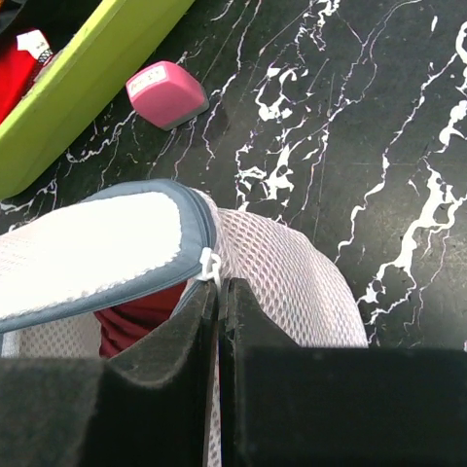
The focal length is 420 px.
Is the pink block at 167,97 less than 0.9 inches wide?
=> no
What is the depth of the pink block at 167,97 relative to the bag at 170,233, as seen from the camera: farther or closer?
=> farther
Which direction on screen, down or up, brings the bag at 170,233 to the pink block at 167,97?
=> up
